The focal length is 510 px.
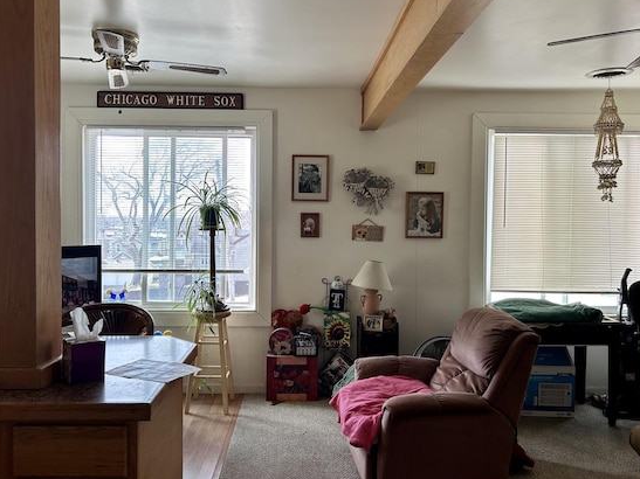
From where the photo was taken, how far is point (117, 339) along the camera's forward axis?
6.98 ft

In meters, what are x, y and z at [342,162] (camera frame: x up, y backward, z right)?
(0.65, -4.35, 0.19)

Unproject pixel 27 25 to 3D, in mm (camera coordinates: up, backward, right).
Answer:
(611, -1434, -832)

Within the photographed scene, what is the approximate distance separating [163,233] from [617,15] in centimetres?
351

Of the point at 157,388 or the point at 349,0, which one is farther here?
the point at 349,0

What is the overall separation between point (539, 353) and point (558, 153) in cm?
173

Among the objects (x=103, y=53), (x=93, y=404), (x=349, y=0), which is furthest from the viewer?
(x=103, y=53)

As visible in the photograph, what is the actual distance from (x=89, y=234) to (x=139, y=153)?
0.80m

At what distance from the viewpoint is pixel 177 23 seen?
2812 mm

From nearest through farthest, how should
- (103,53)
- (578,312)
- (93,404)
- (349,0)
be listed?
1. (93,404)
2. (349,0)
3. (103,53)
4. (578,312)

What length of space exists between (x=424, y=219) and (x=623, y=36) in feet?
6.33

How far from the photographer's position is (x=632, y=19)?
8.96ft

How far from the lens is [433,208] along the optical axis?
14.4ft

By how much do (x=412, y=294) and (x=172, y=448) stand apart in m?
2.90

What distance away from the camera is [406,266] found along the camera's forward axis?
14.5 ft

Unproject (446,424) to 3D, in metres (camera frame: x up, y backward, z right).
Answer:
(-0.94, -2.64, 0.64)

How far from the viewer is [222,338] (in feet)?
13.0

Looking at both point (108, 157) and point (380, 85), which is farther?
point (108, 157)

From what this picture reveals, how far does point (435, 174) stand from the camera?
439cm

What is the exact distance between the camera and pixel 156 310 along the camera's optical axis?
14.1 feet

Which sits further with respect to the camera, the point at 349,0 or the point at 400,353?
the point at 400,353

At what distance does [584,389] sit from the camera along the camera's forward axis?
14.0ft

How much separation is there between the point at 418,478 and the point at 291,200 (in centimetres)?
241
